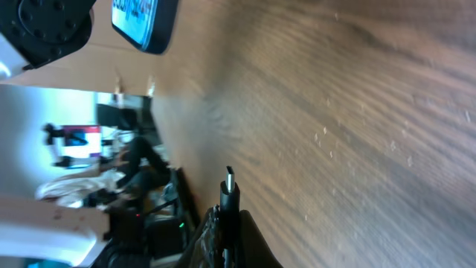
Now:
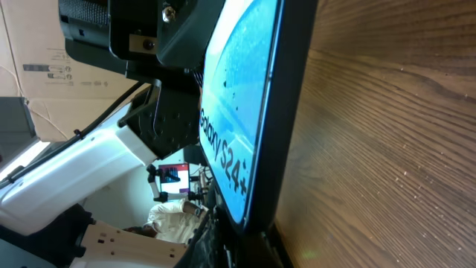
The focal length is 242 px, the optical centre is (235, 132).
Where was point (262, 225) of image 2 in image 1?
on the gripper
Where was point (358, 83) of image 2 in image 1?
[289, 33]
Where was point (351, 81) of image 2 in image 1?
[282, 30]
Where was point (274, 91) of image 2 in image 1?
moved
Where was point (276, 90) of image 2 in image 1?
moved
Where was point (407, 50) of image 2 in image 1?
out of view
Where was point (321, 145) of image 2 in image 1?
[244, 103]
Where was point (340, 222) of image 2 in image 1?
[255, 183]
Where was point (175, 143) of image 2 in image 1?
moved
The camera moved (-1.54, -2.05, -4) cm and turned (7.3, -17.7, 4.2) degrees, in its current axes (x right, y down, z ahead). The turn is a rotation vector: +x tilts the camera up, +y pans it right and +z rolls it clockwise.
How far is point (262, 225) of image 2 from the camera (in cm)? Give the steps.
In image 1: it moves with the camera, so can't triangulate
Depth ≈ 5.8 cm
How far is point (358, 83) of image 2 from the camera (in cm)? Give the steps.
In image 1: (289, 33)
Lens distortion: small
Without the rotation = (289, 33) rotated by (-7.3, 17.7, -4.2) degrees = (364, 51)
Shift in y = 51 - 83 = -32 px
Pixels from centre = 51 - 132 = -81 px
Depth = (focal length · move down - pixels from centre · move ahead) / shift = (242 · (-2.05) - (-81) · (-4)) / (-32) = (-496.1 - 324) / (-32) = -820.1 / (-32) = 25.6 cm
